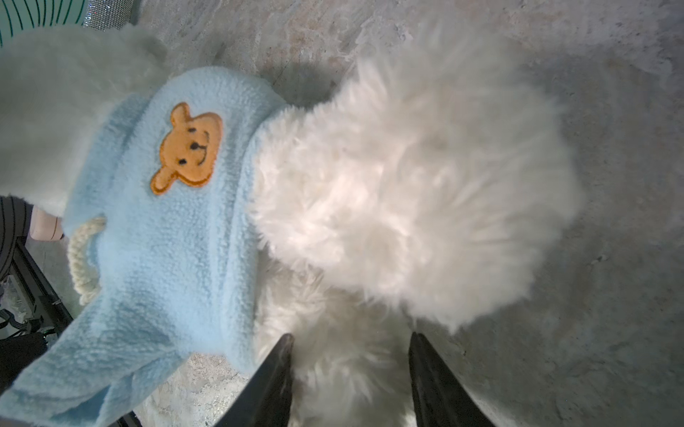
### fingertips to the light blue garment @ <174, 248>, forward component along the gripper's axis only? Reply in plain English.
The light blue garment @ <174, 248> lies ahead of the gripper tips, along the gripper axis, by 0.8in.

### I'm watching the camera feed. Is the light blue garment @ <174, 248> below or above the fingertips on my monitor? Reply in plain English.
In the picture, the light blue garment @ <174, 248> is above the fingertips.

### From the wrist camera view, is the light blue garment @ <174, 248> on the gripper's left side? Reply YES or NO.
YES.

